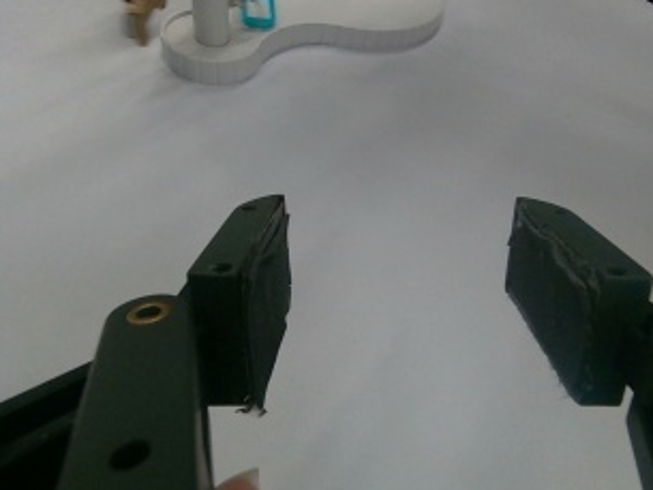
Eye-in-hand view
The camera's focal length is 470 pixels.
The distance from the camera to point (270, 461) is 17.0 cm.
Measured from the camera, point (320, 262) is 22.2 cm away.
The distance from the camera to point (388, 245) is 23.3 cm.
Of point (90, 289) and point (170, 39), nearest the camera position is point (90, 289).
The depth of point (86, 88) is 26.5 cm.
